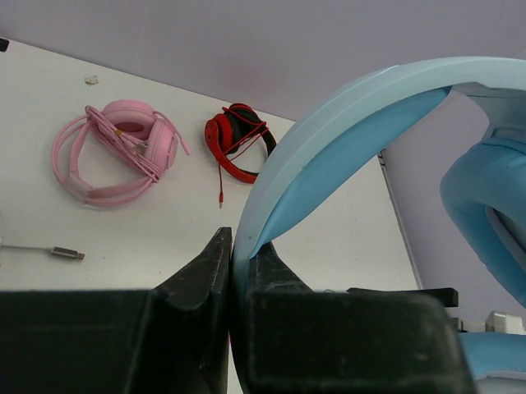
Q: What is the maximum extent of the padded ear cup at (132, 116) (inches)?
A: 3.3 in.
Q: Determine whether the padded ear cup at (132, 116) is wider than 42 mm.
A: Yes.
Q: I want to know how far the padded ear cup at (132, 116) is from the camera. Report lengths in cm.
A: 57.2 cm.
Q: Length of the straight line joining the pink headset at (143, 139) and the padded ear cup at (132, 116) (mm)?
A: 43 mm.
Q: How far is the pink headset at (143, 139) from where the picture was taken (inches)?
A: 23.3 in.
